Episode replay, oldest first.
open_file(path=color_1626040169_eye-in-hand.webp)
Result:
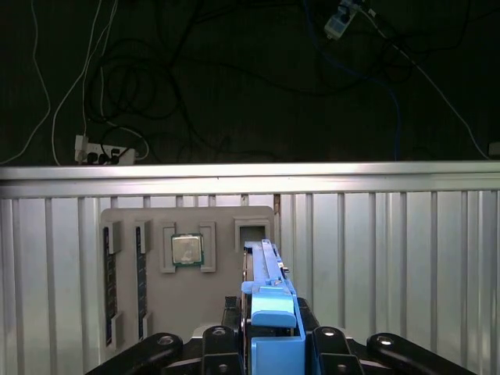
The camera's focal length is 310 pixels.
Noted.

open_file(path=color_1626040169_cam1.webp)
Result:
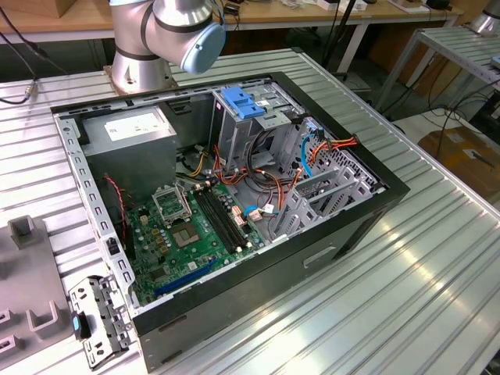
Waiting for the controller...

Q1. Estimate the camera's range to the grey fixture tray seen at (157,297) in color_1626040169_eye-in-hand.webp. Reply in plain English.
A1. From the lens, the grey fixture tray seen at (157,297) in color_1626040169_eye-in-hand.webp is about 37.0 centimeters away.

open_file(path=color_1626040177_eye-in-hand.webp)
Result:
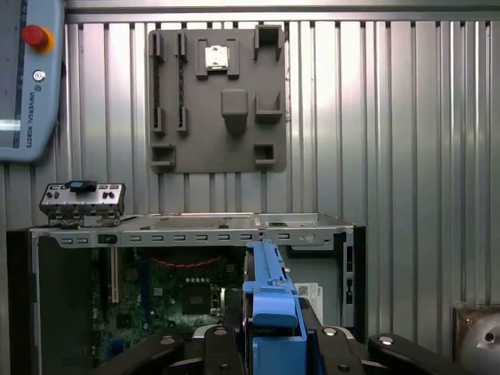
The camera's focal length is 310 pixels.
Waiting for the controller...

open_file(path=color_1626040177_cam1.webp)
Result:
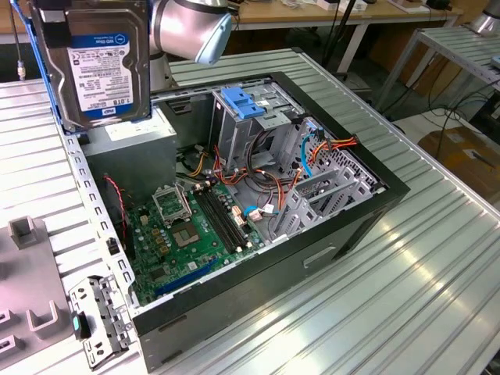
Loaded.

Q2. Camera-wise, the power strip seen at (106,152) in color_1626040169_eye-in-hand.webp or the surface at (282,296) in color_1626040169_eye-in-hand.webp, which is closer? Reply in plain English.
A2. Of the surface at (282,296) in color_1626040169_eye-in-hand.webp and the power strip seen at (106,152) in color_1626040169_eye-in-hand.webp, the one nearer the lens is the surface at (282,296) in color_1626040169_eye-in-hand.webp.

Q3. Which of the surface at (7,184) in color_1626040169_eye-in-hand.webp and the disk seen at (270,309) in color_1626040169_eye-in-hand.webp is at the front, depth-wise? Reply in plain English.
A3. Looking at the surface at (7,184) in color_1626040169_eye-in-hand.webp and the disk seen at (270,309) in color_1626040169_eye-in-hand.webp, what sits nearer the lens is the disk seen at (270,309) in color_1626040169_eye-in-hand.webp.

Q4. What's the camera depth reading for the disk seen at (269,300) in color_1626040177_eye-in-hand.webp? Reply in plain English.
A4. The camera depth at the disk seen at (269,300) in color_1626040177_eye-in-hand.webp is 12.4 centimeters.

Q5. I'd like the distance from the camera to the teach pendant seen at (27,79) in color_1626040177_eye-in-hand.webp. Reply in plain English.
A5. The camera's distance to the teach pendant seen at (27,79) in color_1626040177_eye-in-hand.webp comes out to 43.6 centimeters.

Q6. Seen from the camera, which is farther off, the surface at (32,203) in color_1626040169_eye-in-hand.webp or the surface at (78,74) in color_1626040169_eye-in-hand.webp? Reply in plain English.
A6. Between the surface at (32,203) in color_1626040169_eye-in-hand.webp and the surface at (78,74) in color_1626040169_eye-in-hand.webp, the more distant from the lens is the surface at (78,74) in color_1626040169_eye-in-hand.webp.

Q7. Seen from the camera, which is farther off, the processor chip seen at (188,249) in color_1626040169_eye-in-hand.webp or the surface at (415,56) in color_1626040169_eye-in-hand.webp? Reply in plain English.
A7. Out of the processor chip seen at (188,249) in color_1626040169_eye-in-hand.webp and the surface at (415,56) in color_1626040169_eye-in-hand.webp, the one further from the camera is the surface at (415,56) in color_1626040169_eye-in-hand.webp.

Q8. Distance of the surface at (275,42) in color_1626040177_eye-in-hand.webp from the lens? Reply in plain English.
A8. The distance from the camera to the surface at (275,42) in color_1626040177_eye-in-hand.webp is 46.7 centimeters.

